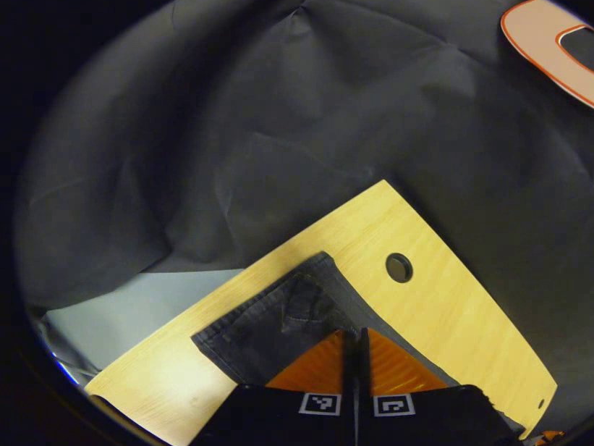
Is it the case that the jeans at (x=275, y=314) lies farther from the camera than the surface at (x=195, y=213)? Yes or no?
No.
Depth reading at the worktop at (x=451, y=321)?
Roughly 0.280 metres from the viewpoint.
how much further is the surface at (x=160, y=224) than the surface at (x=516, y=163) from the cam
Depth difference is 0.405 metres.
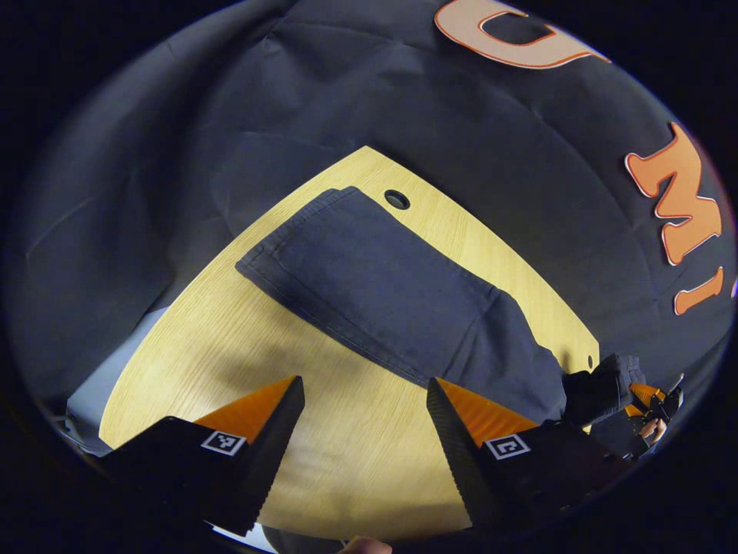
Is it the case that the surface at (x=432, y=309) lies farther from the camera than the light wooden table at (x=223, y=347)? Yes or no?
Yes.
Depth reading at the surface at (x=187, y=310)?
Roughly 0.213 metres from the viewpoint.
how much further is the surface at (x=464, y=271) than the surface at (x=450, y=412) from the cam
Depth difference is 0.312 metres.
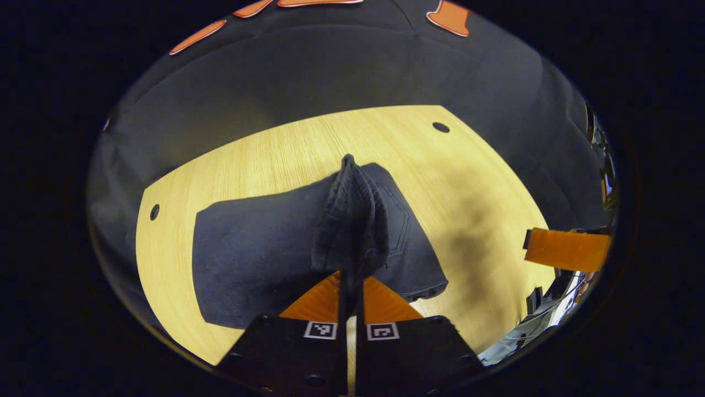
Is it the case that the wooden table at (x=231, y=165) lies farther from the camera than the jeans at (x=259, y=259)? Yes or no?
Yes.
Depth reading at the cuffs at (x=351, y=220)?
Roughly 0.212 metres from the viewpoint.
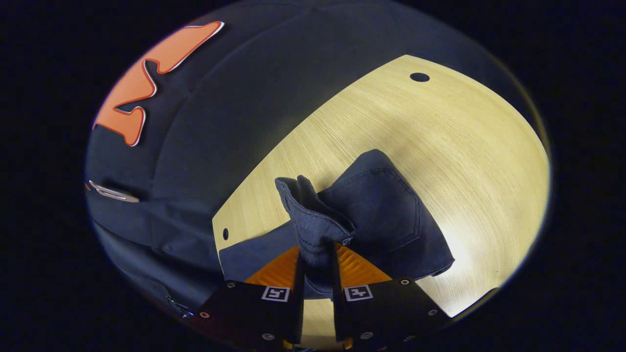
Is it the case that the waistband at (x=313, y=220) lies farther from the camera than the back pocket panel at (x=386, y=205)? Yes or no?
No.
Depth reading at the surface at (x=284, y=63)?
Roughly 0.232 metres from the viewpoint.
